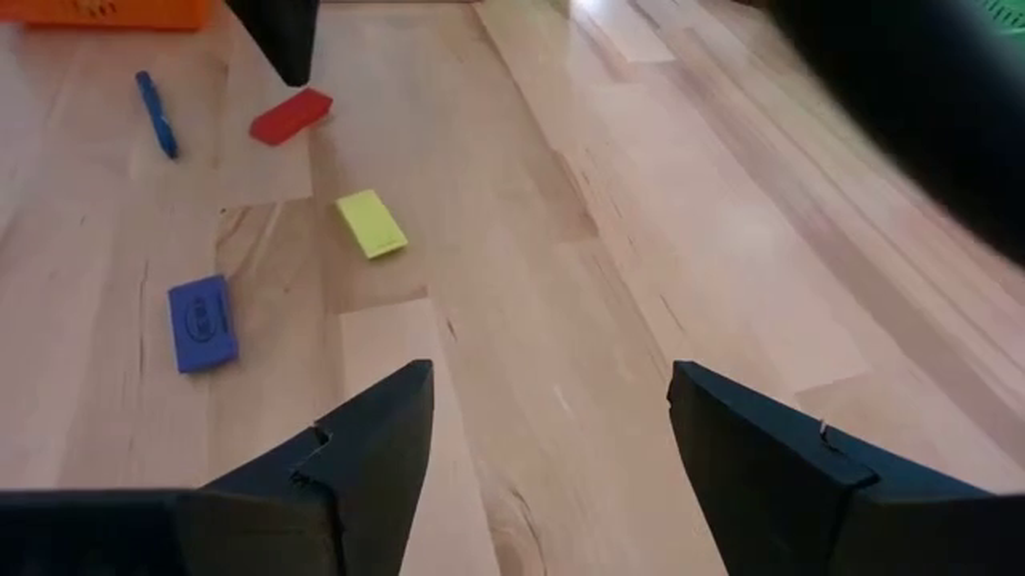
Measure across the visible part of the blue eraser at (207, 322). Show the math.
Physical size ≈ 2.2 cm
Edge pixels: (173, 329), (229, 319)
Apparent size = √((229 − 173)² + (329 − 319)²) = 57 px
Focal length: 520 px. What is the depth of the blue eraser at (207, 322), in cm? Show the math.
Depth = focal length × physical size ÷ apparent size = 520 × 2.2 ÷ 57 = 20.1 cm
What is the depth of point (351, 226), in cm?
25.2
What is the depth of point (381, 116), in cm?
32.0
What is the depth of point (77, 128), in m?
0.29
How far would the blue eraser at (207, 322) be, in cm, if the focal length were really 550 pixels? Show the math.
Depth = focal length × physical size ÷ apparent size = 550 × 2.2 ÷ 57 = 21.2 cm
